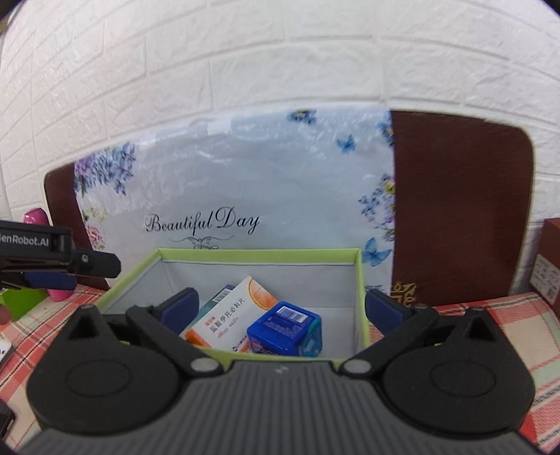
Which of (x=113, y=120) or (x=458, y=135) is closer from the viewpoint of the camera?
(x=458, y=135)

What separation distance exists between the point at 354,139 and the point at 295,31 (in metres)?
0.147

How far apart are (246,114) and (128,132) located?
0.195 m

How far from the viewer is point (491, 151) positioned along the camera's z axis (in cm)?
22.1

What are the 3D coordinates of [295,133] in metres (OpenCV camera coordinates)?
(0.016, -0.098, 0.263)

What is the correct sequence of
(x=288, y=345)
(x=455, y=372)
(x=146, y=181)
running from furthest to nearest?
(x=146, y=181), (x=288, y=345), (x=455, y=372)

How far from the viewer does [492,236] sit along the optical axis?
253mm

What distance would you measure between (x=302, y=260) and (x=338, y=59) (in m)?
0.238

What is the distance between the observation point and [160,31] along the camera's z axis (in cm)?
25.8

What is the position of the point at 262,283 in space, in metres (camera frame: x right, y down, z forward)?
(-0.023, 0.073, 0.329)

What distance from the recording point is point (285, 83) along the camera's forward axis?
266 mm

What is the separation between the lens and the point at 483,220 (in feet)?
0.820

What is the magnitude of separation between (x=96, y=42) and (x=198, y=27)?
0.214 m

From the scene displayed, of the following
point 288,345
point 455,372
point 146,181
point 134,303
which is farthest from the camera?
point 146,181

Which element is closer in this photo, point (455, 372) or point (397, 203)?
point (455, 372)

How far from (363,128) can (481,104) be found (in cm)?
16.9

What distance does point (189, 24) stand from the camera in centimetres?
25.0

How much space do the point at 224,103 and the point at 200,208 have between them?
5.30 inches

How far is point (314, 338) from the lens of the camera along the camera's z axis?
24.2 cm

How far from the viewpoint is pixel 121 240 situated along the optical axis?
0.363 m

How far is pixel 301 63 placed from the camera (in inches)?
9.98

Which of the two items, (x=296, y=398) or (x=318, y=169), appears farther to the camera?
(x=318, y=169)

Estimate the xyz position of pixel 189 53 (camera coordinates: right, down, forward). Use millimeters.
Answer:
(-117, -223, 267)
